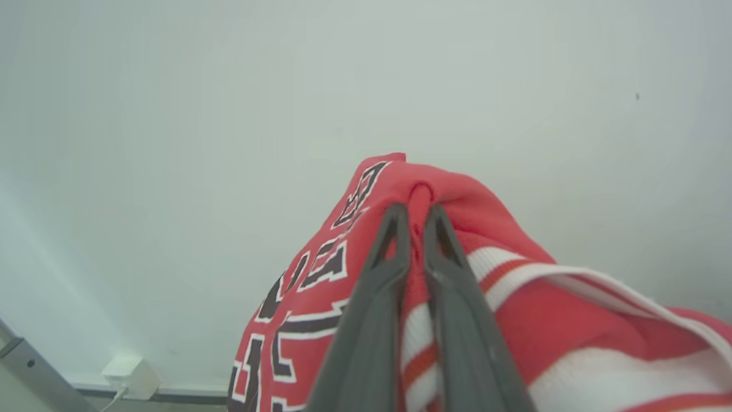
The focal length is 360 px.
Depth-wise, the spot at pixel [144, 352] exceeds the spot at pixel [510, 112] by 41 cm.
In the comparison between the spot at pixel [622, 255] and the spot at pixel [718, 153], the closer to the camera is the spot at pixel [718, 153].
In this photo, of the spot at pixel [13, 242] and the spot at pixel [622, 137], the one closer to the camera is the spot at pixel [622, 137].
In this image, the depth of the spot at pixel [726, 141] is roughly 36 cm.
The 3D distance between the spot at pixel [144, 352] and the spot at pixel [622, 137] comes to 98 cm.
